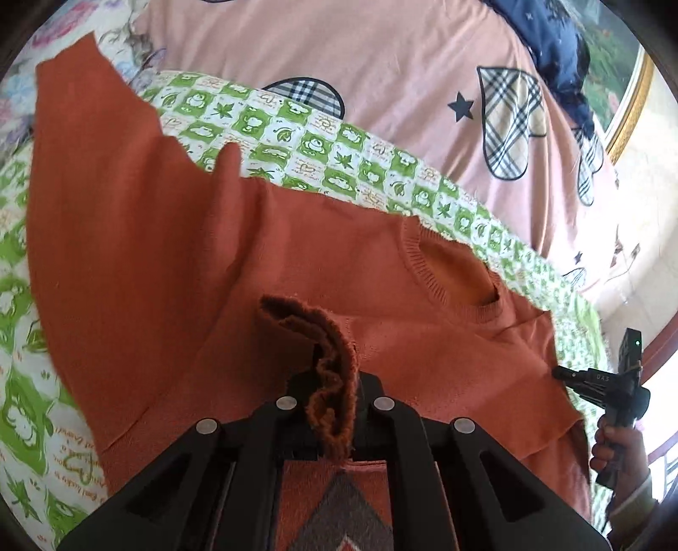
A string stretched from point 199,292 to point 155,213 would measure 7 cm.
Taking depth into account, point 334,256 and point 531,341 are 30 cm apart.
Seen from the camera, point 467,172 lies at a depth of 35 cm.
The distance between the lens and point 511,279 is 36 cm.
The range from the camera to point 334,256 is 19 cm.
